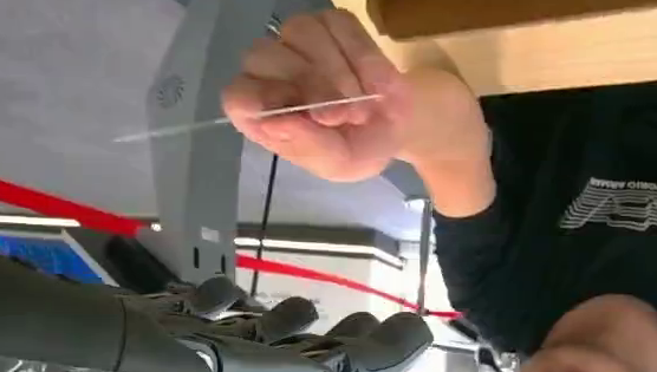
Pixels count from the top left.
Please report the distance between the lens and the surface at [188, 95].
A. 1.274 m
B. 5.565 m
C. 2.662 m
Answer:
A
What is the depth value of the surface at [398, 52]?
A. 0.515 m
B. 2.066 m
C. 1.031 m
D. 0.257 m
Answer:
A
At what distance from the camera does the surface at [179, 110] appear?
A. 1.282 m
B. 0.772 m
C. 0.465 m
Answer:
A
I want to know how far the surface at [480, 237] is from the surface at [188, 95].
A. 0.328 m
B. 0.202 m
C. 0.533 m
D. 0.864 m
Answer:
D
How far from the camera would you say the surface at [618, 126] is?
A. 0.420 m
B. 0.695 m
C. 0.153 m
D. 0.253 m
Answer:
B
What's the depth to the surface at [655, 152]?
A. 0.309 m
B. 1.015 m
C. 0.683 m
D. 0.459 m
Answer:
C
